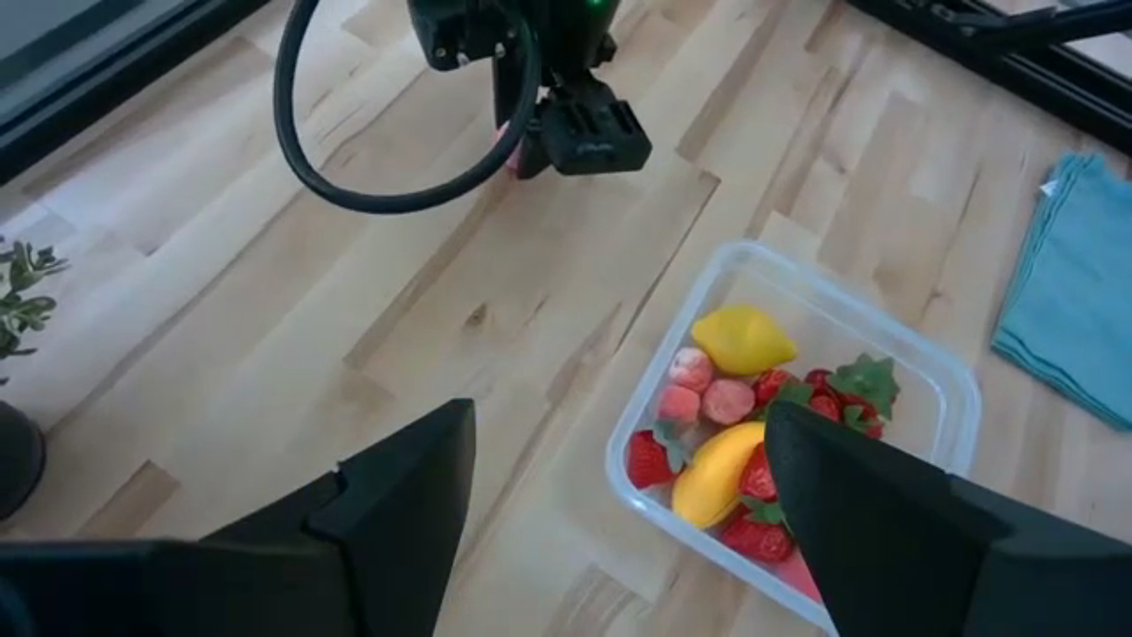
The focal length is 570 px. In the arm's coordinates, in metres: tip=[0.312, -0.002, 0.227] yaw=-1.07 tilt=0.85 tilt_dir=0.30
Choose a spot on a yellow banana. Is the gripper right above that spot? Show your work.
Yellow banana: at (722, 476)
Going straight down, the gripper lands at: (499, 548)
Offset right in the image ≈ 0.111 m
Offset up in the image ≈ 0.035 m
Image right, in the arm's axes = (cos(yaw), sin(yaw)) = (cos(-1.07), sin(-1.07)) = (0.480, -0.877)
Image up, in the arm's axes = (-sin(yaw), cos(yaw)) = (0.877, 0.480)
Move = offset right × image right + offset up × image up = 0.111 × (0.480, -0.877) + 0.035 × (0.877, 0.480) = (0.084, -0.081) m
New position = tip + move = (0.312, -0.002) + (0.084, -0.081) = (0.396, -0.083) m
Distance to move = √(0.084² + (-0.081)²) = 0.117 m
Lined up (within 0.02 m)? 0.117 ≥ 0.02, so no
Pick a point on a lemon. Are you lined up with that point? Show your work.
Lemon: at (745, 337)
Going straight down, the gripper lands at: (499, 548)
Offset right in the image ≈ 0.135 m
Offset up in the image ≈ 0.117 m
Image right, in the arm's axes = (cos(yaw), sin(yaw)) = (cos(-1.07), sin(-1.07)) = (0.480, -0.877)
Image up, in the arm's axes = (-sin(yaw), cos(yaw)) = (0.877, 0.480)
Move = offset right × image right + offset up × image up = 0.135 × (0.480, -0.877) + 0.117 × (0.877, 0.480) = (0.167, -0.062) m
New position = tip + move = (0.312, -0.002) + (0.167, -0.062) = (0.479, -0.064) m
Distance to move = √(0.167² + (-0.062)²) = 0.178 m
Lined up (within 0.02 m)? 0.178 ≥ 0.02, so no
